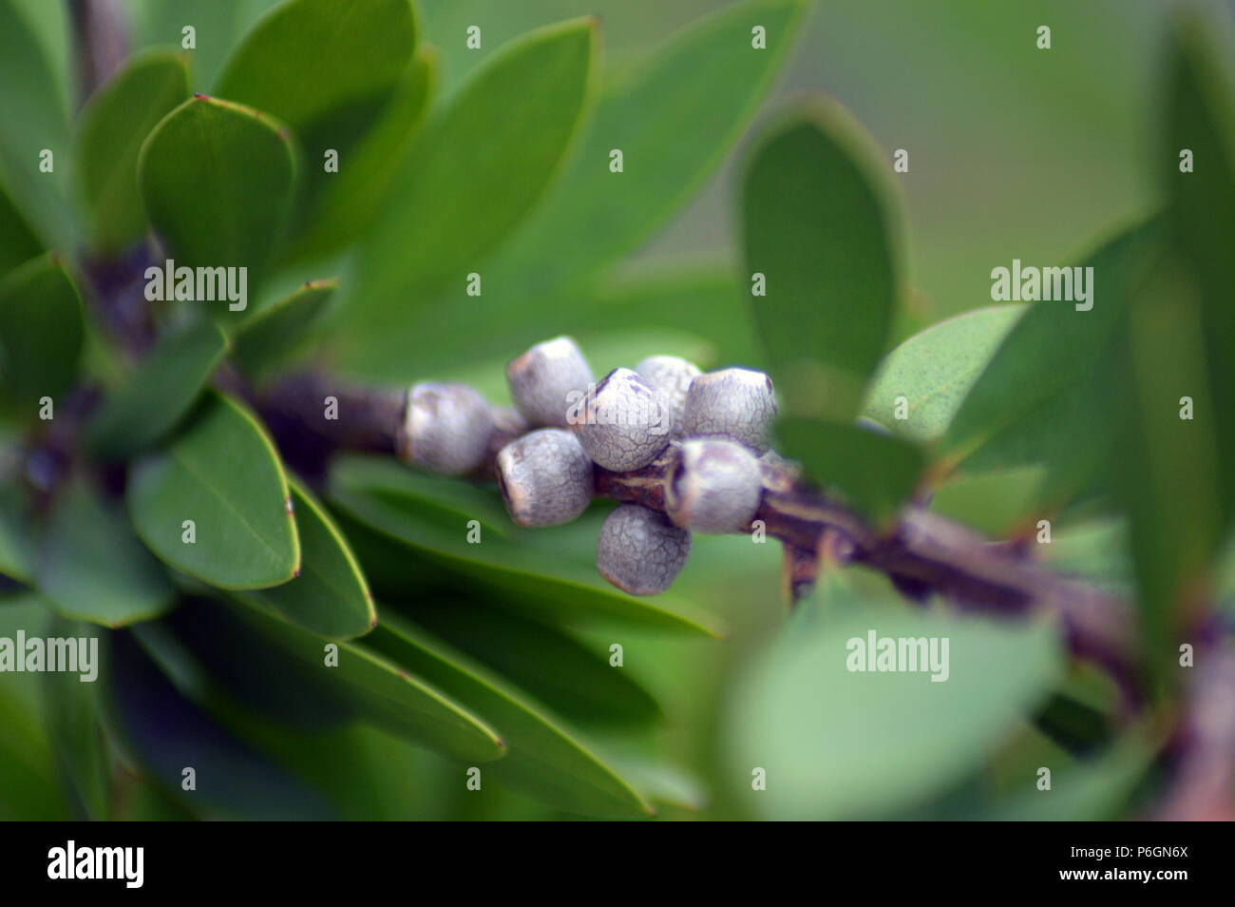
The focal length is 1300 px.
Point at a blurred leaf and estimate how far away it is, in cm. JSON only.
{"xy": [495, 560], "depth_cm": 9.4}
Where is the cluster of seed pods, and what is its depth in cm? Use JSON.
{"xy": [606, 441], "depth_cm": 8.0}
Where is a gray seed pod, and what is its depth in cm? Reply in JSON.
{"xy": [622, 423], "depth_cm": 8.0}
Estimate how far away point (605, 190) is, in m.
0.12
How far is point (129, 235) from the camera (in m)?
0.11
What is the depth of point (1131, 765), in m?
0.07
